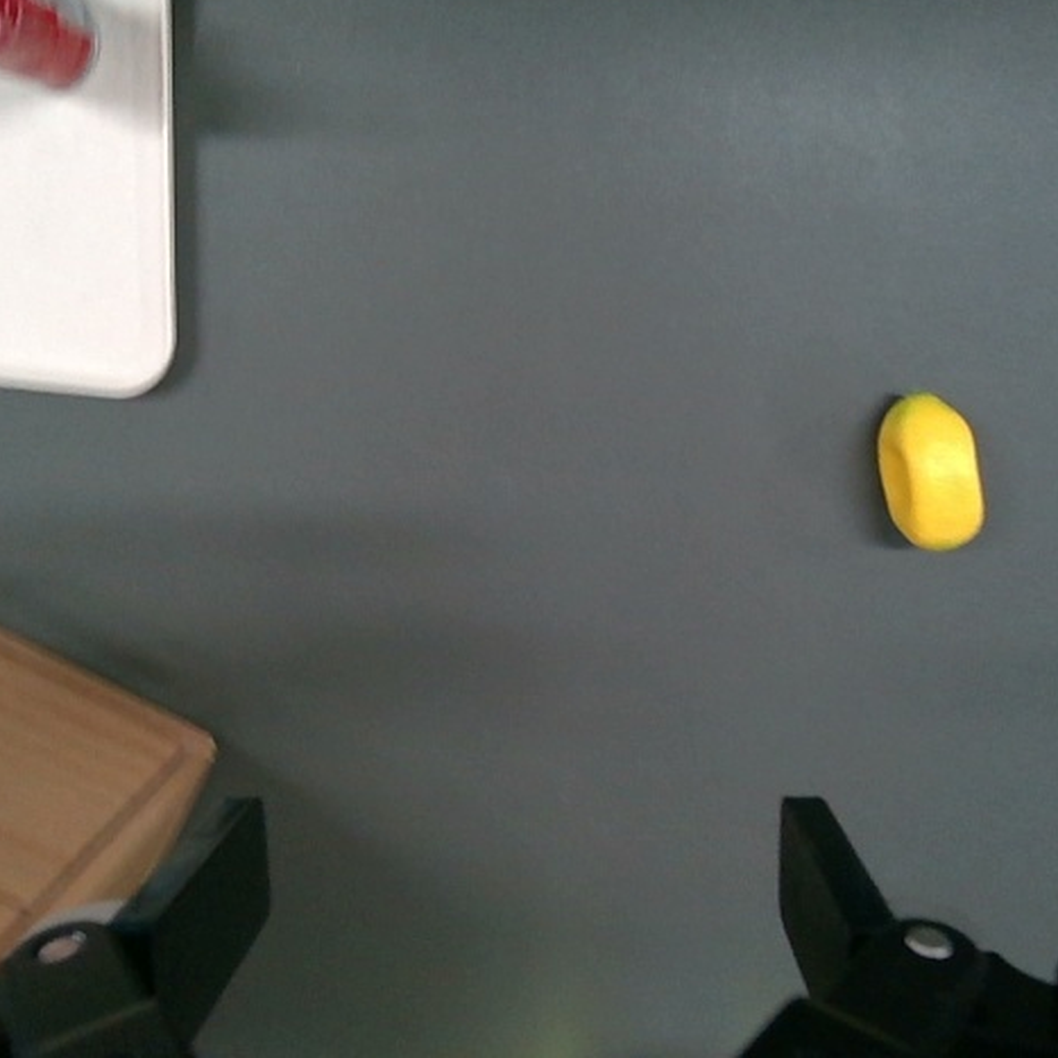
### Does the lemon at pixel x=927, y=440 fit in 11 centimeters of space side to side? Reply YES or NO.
YES

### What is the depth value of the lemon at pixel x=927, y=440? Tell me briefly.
The distance from the camera to the lemon at pixel x=927, y=440 is 44.6 centimeters.

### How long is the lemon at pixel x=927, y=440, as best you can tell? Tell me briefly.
Tip to tip, the lemon at pixel x=927, y=440 measures about 8.4 centimeters.

